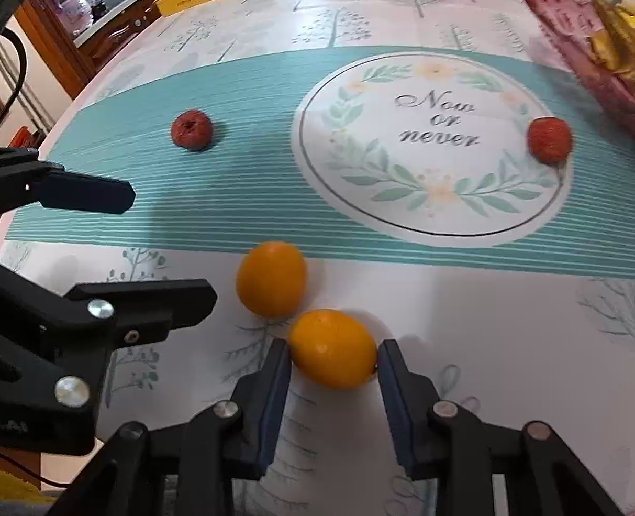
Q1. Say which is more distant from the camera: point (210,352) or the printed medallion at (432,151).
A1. The printed medallion at (432,151).

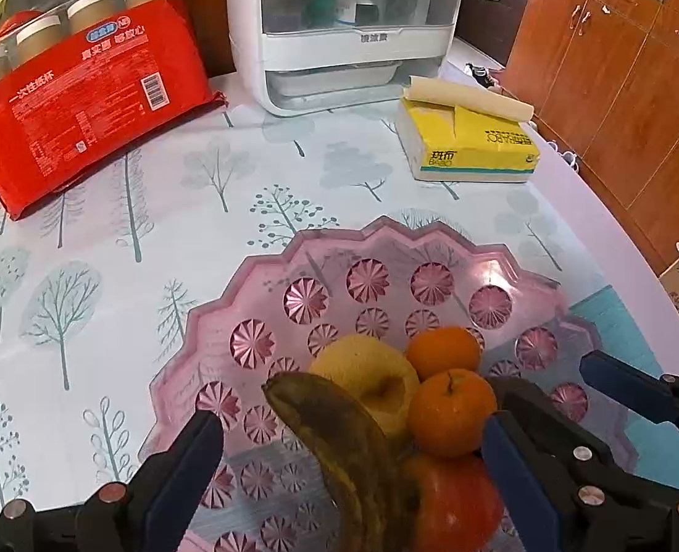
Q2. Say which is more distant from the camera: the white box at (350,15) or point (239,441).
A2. The white box at (350,15).

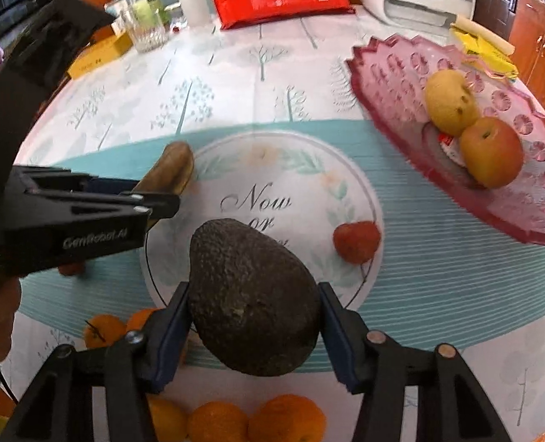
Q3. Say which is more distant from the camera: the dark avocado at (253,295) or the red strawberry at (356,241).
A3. The red strawberry.

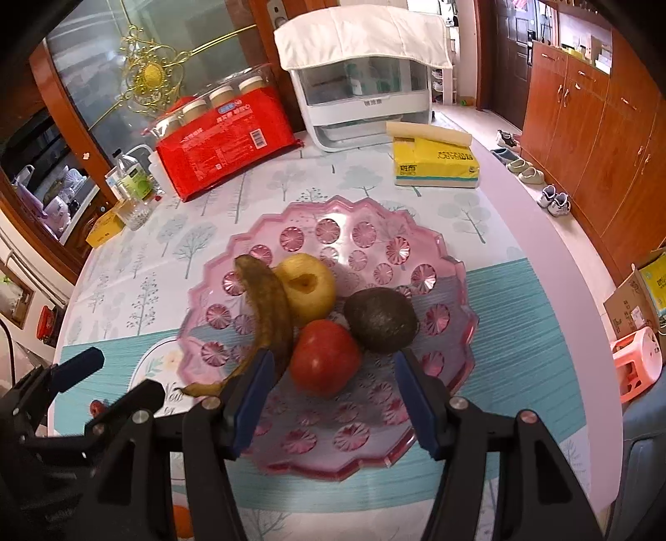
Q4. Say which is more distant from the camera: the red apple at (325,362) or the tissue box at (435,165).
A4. The tissue box.

